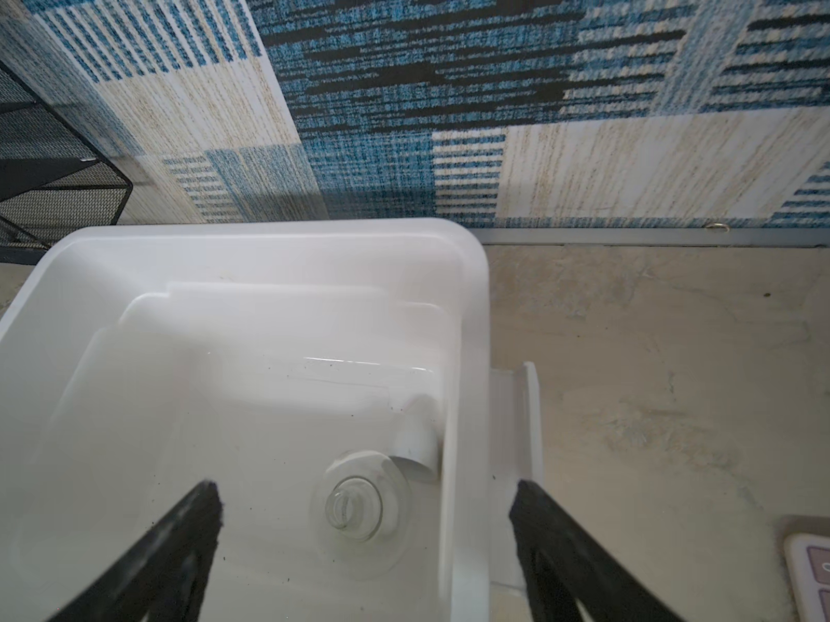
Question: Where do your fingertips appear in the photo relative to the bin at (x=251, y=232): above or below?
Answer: below

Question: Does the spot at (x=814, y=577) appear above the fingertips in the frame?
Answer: no

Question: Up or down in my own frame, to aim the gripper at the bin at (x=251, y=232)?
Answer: up

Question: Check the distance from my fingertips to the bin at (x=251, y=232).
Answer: 18.5 cm

